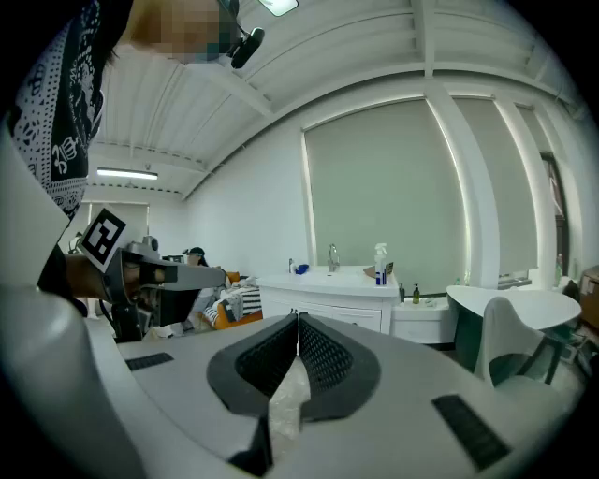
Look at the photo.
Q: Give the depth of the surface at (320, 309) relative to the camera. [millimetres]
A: 864 millimetres
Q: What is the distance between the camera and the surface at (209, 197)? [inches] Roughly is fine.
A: 99 inches
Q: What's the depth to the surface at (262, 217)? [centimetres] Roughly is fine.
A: 173 centimetres
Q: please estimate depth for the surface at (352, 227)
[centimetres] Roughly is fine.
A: 137 centimetres
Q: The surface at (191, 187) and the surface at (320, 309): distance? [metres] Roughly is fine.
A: 3.97 metres
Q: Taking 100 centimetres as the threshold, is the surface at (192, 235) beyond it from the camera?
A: yep
